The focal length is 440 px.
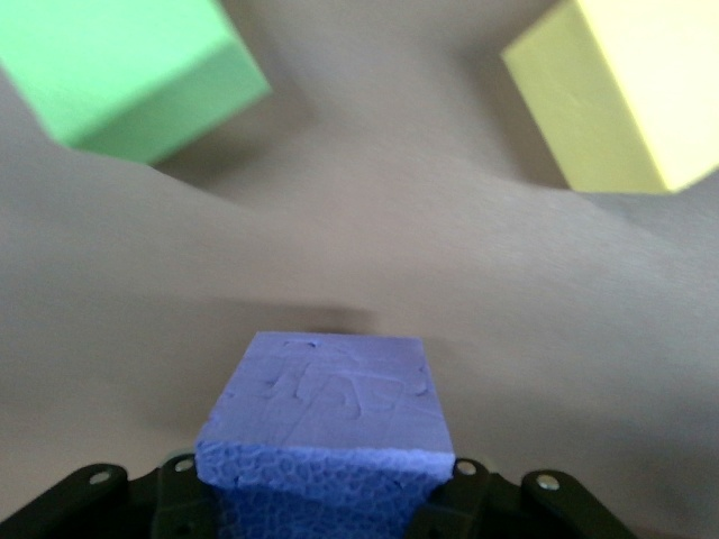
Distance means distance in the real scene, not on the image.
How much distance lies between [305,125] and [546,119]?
0.095 meters

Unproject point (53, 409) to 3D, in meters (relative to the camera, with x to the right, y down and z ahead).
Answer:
(-0.142, 0.062, 0.198)

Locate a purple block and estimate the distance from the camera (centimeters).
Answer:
(326, 416), 10.6 centimeters

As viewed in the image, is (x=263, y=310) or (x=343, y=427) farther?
(x=263, y=310)

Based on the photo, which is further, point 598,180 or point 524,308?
point 524,308

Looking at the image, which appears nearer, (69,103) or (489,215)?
(69,103)

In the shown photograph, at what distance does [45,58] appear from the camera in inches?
4.59

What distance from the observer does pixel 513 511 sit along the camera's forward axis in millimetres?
104

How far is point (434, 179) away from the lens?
0.181 m

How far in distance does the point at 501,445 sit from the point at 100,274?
19.6cm

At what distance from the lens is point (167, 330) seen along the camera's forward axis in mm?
191

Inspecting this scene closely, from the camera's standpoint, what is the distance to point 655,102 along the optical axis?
118 mm

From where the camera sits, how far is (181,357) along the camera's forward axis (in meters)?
0.194

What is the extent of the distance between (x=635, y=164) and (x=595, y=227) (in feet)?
0.188

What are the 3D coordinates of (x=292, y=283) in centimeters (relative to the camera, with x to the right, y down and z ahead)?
(-3.0, 0.4, 18.8)

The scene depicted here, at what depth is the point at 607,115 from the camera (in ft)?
0.428

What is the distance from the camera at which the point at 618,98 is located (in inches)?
4.79

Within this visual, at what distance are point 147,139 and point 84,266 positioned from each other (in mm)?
73
